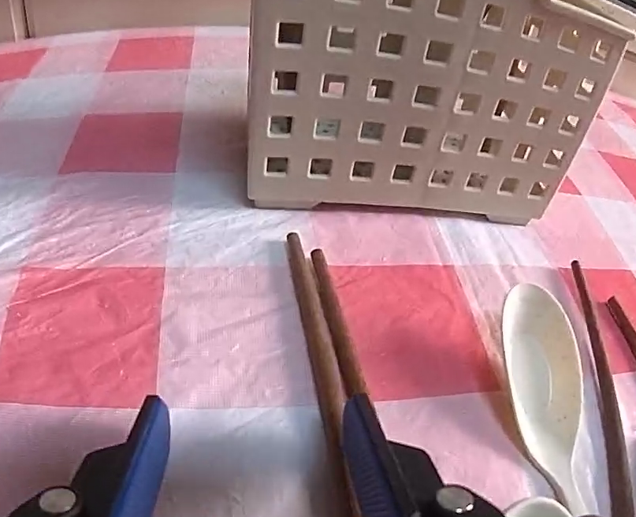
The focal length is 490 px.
Which is farther away in this picture, the spot at x=15, y=101 or the spot at x=615, y=178?
=> the spot at x=615, y=178
Which is farther away in this picture, the spot at x=117, y=408 or the spot at x=509, y=204?
=> the spot at x=509, y=204
Which is farther away in this picture, the spot at x=366, y=384 or the spot at x=360, y=255?
=> the spot at x=360, y=255
Depth estimate for the spot at x=486, y=314, please. Round it. Spell it out.
=> eighteen centimetres
